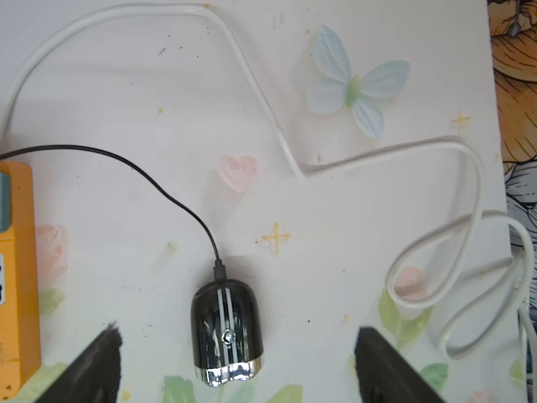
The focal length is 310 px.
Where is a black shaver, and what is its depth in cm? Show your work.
Location: (226, 332)
Opposite edges: (192, 336), (260, 327)
Apparent size = √((260 - 192)² + (336 - 327)²) = 69 px
Physical size ≈ 5.5 cm
Depth = focal length × physical size / apparent size = 310 × 5.5 / 69 = 24.7 cm
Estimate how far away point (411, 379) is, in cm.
7.1
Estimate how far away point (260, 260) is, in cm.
28.7
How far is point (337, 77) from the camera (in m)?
0.314
